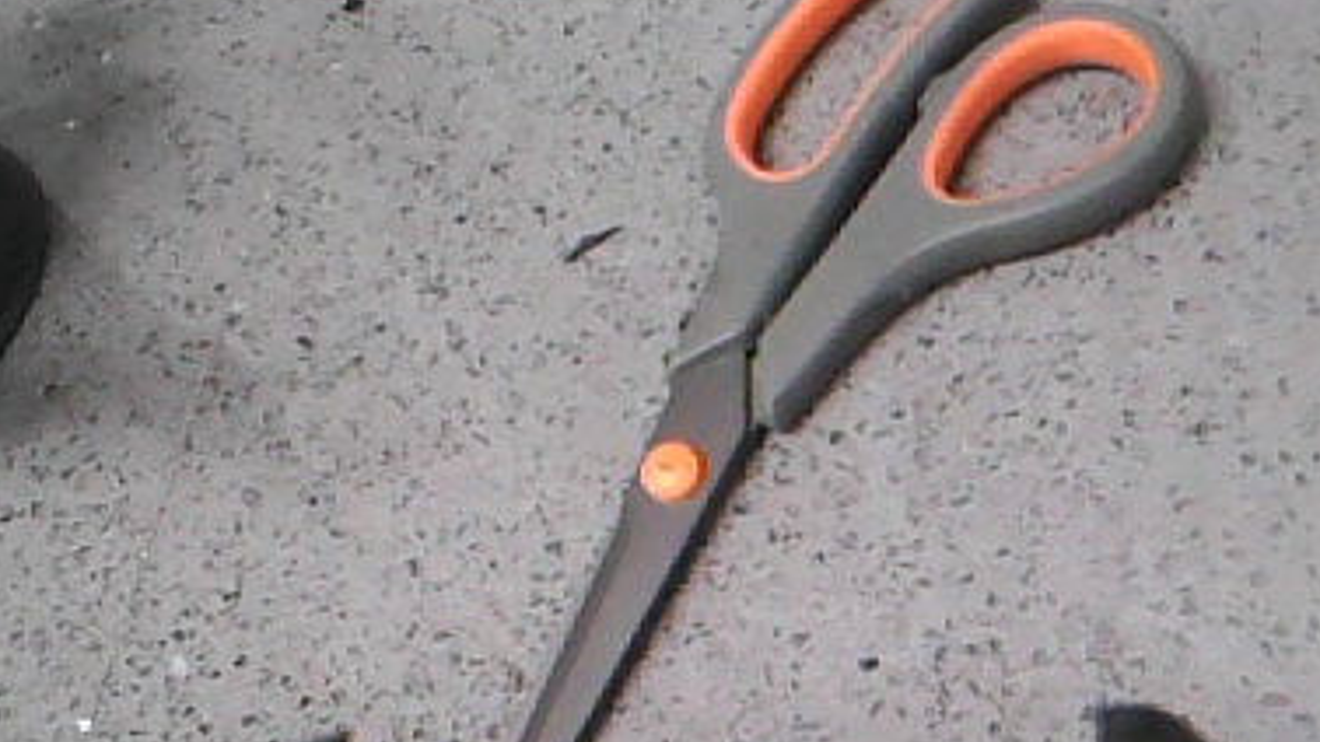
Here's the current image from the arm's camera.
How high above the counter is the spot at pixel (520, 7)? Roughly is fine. Its height is 0 centimeters.
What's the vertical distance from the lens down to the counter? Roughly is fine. The camera is at 24 centimeters.
